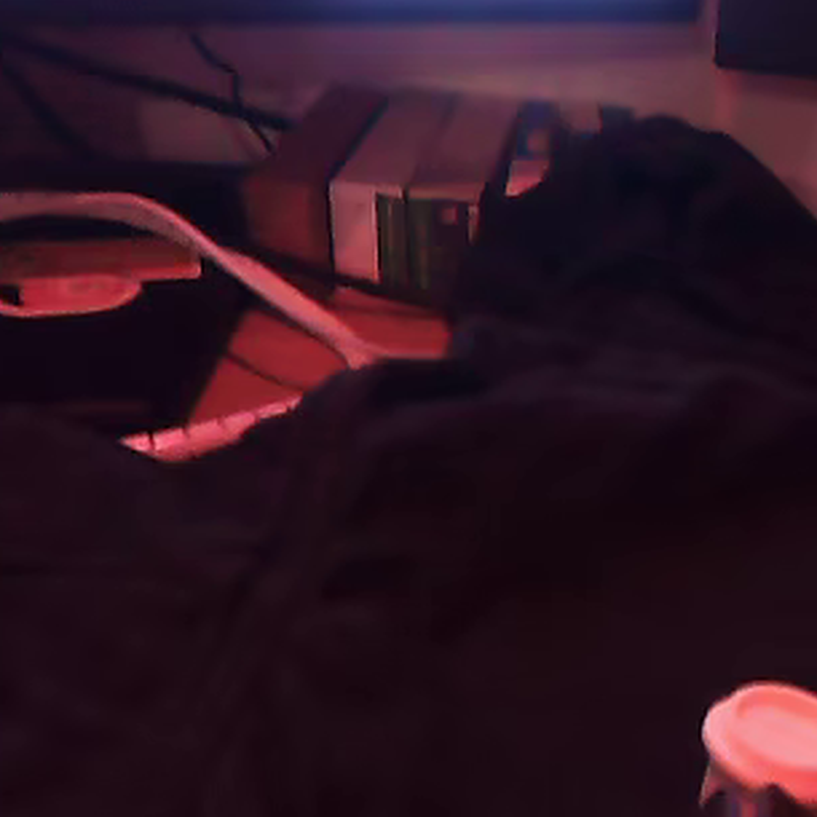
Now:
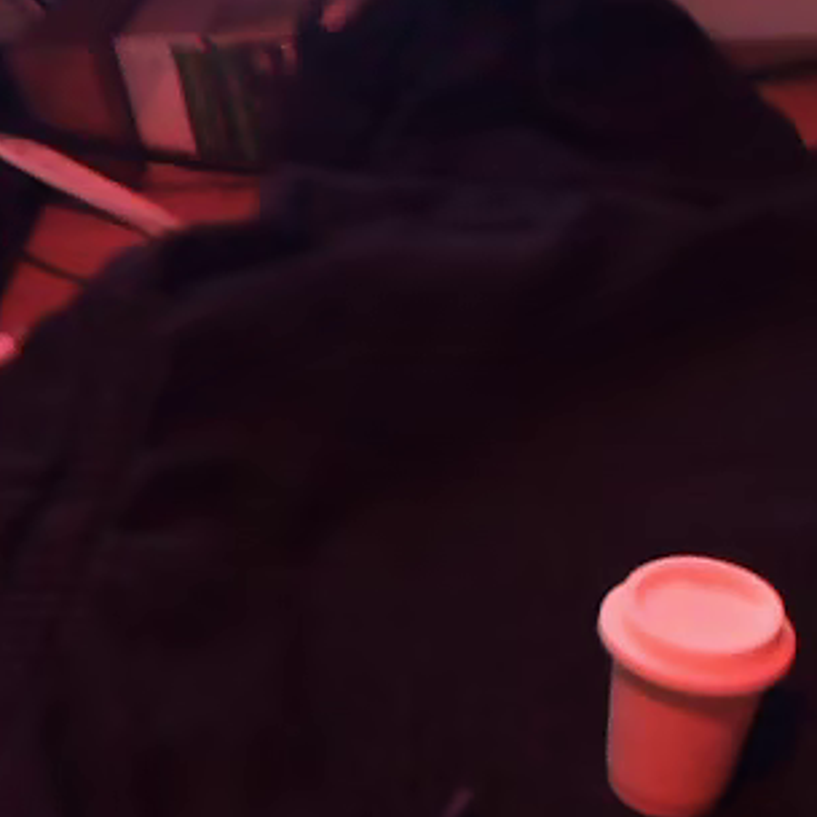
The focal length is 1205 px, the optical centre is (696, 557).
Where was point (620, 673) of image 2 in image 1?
[716, 773]
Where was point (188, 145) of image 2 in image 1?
[374, 275]
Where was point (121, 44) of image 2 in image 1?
[335, 186]
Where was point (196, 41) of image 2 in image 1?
[398, 192]
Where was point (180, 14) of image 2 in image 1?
[387, 166]
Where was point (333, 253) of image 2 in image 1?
[509, 394]
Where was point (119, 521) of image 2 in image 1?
[316, 592]
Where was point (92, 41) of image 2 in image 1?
[312, 182]
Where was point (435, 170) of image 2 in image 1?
[589, 328]
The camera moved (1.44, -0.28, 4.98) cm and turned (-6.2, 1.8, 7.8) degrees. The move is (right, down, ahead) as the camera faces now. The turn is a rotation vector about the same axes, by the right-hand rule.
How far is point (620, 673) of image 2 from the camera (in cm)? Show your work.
Same point in image 1: (716, 773)
Lens distortion: small
With the camera's turn undone = (716, 773) rotated by (6.2, -1.8, -7.8) degrees = (698, 639)
Shift in x = 698 - 620 = 78 px
Pixels from centre = 698 - 696 = 2 px
Depth = (focal length * move right - pixels from centre * move ahead) / shift = (1205 * 1.44 - 2 * 4.98) / 78 = (1735.2 - 9.96) / 78 = 1725.24 / 78 = 22.1 cm
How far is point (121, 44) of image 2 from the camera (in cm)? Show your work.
Same point in image 1: (335, 186)
Lens distortion: small
With the camera's turn undone = (335, 186) rotated by (6.2, -1.8, -7.8) degrees = (220, 92)
Shift in x = 220 - 121 = 99 px
Pixels from centre = 220 - 696 = -476 px
Depth = (focal length * move right - pixels from centre * move ahead) / shift = (1205 * 1.44 - (-476) * 4.98) / 99 = (1735.2 - (-2370.48)) / 99 = 4105.68 / 99 = 41.5 cm
